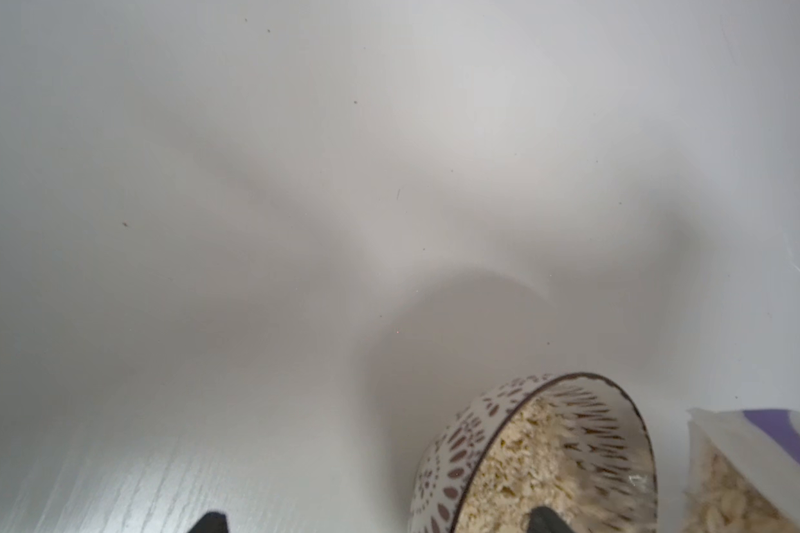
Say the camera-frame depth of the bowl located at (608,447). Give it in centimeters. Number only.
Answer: 17.3
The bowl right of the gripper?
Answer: yes
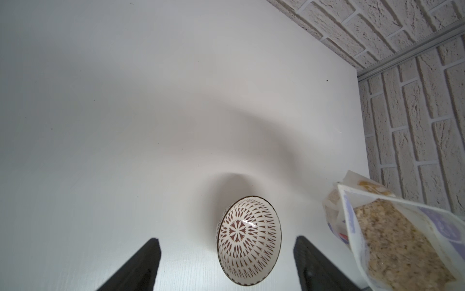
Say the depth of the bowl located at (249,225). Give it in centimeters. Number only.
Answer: 27.6
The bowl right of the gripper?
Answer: yes
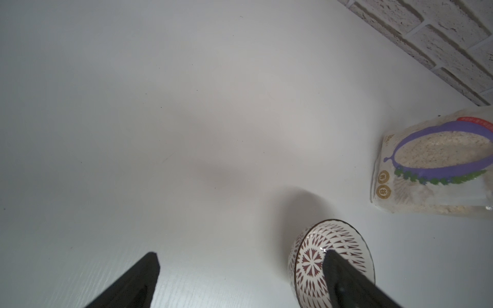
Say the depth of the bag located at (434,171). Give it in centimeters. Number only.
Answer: 24.6
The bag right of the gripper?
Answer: yes
